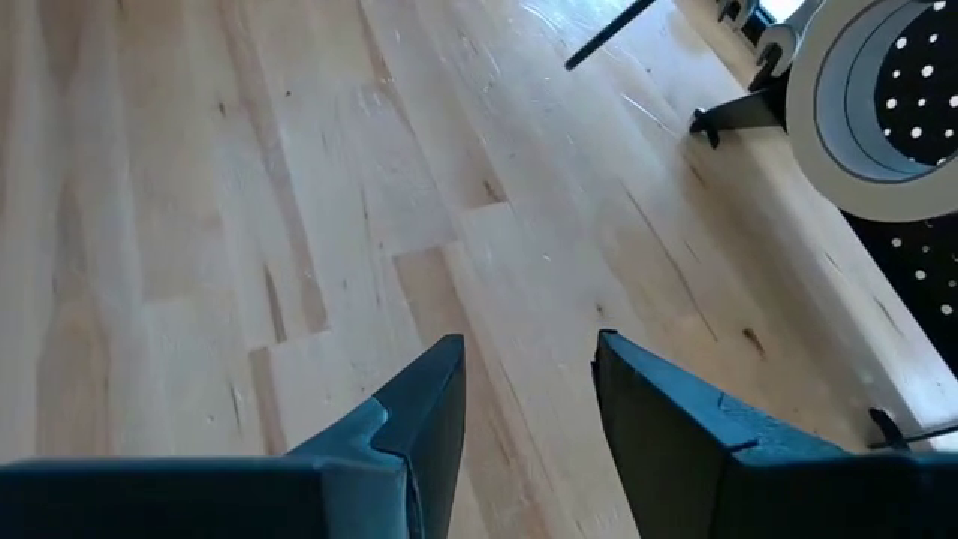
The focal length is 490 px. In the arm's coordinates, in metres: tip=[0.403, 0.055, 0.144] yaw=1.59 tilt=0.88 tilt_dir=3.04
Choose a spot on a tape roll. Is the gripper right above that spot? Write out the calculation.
Tape roll: at (886, 187)
Where the gripper would land: (463, 459)
Offset right in the image ≈ 0.181 m
Offset up in the image ≈ 0.107 m
Image right, in the arm's axes = (cos(yaw), sin(yaw)) = (cos(1.59), sin(1.59)) = (-0.019, 1.000)
Image up, in the arm's axes = (-sin(yaw), cos(yaw)) = (-1.000, -0.019)
Move = offset right × image right + offset up × image up = 0.181 × (-0.019, 1.000) + 0.107 × (-1.000, -0.019) = (-0.110, 0.179) m
Goal = tip + move = (0.403, 0.055) + (-0.110, 0.179) = (0.293, 0.234) m
Distance to move = √((-0.110)² + 0.179²) = 0.210 m
Lined up (within 0.02 m)? 0.210 ≥ 0.02, so no
